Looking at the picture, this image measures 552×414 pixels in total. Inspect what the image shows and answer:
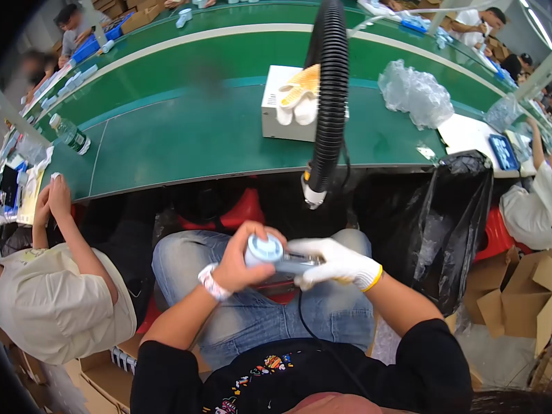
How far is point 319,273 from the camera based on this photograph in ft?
1.143

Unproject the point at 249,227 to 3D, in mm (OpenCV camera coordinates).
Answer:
(-43, 33, 335)

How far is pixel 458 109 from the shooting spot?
0.698 metres

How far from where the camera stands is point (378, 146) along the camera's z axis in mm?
442

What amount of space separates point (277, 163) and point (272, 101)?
0.135 meters

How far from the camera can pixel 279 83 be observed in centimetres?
34.7

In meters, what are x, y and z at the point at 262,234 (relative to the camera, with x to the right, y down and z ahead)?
(-0.022, 0.043, 0.334)

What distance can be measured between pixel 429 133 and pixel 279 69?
0.459m

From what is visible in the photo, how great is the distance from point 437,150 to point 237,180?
606 millimetres

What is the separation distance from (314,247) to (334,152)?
8.96 inches

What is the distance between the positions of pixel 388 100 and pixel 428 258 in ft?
1.956

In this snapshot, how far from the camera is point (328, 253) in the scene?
14.71 inches

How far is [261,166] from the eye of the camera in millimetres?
434

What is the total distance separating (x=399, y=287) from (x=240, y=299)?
35.6 cm

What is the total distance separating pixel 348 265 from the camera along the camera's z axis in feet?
1.157

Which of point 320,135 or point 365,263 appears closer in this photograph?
point 320,135

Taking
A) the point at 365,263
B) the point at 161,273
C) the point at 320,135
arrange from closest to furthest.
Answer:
the point at 320,135
the point at 365,263
the point at 161,273

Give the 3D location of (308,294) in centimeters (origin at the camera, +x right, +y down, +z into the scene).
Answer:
(7.8, 22.2, 50.1)

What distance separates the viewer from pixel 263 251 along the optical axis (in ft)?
1.056

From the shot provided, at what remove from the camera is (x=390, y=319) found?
0.346 m

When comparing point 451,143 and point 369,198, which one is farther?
point 369,198

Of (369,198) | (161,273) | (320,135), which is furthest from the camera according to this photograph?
(369,198)
